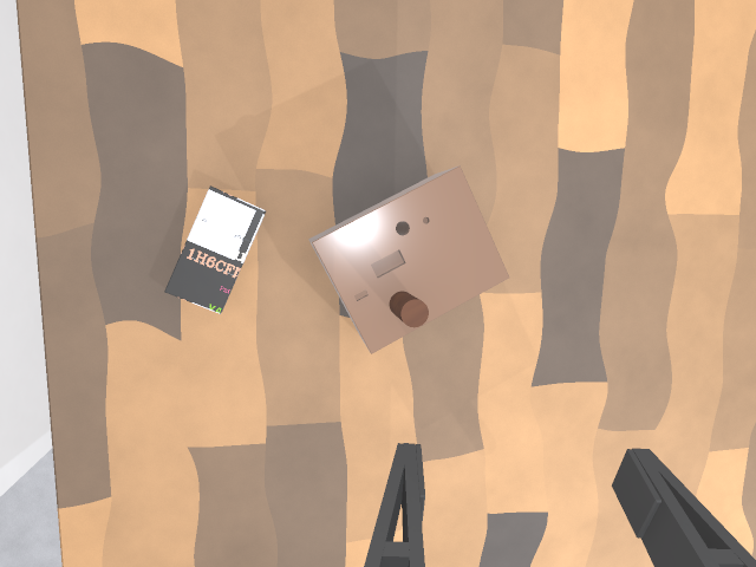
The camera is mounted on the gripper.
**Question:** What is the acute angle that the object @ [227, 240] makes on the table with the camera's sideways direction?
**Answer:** 65 deg.

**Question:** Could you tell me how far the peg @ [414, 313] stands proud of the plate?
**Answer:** 0.034 m.

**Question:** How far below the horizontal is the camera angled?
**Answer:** 77 deg.

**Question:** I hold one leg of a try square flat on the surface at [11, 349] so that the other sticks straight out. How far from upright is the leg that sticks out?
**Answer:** 90 deg.

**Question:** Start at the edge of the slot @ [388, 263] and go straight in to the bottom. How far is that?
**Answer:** 0.006 m.

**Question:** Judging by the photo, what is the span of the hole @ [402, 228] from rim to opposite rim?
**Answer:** 0.010 m.

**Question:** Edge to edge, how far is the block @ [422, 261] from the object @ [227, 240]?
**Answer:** 0.037 m.

